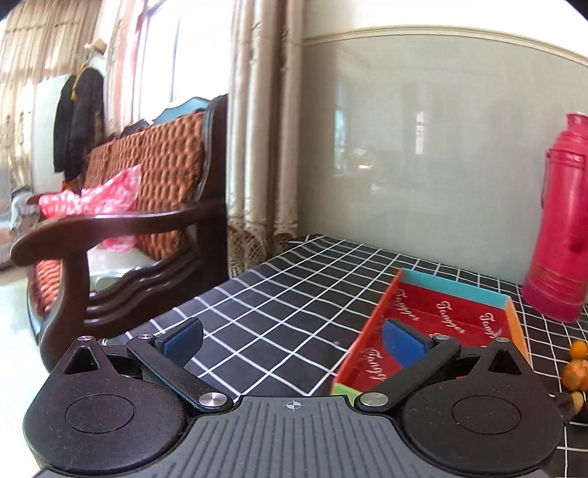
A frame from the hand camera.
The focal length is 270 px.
the red box near [437, 316] z distance from camera: 33.1 centimeters.
the wooden sofa near [146, 220] vs the spot at [203, 433] nearer: The spot at [203, 433].
the spot at [127, 56] depth (from camera): 117.1 centimeters.
estimated depth of the spot at [176, 122]: 77.1 centimeters.
the spot at [309, 338] depth from viewpoint: 29.8 centimeters.
more distant of the spot at [436, 201] / the spot at [103, 222]: The spot at [436, 201].
the spot at [288, 162] z-depth: 61.5 centimeters.
